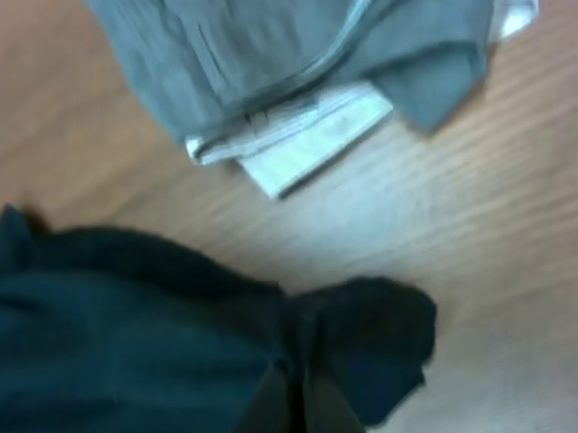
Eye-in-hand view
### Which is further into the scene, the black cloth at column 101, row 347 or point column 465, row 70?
The black cloth at column 101, row 347

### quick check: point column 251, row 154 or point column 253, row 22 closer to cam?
Point column 253, row 22

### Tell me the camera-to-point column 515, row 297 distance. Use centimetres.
31.4 cm

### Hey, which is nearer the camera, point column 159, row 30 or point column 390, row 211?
Point column 159, row 30

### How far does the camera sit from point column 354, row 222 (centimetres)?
34.5 cm

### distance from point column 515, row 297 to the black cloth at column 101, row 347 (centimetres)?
32.2 cm

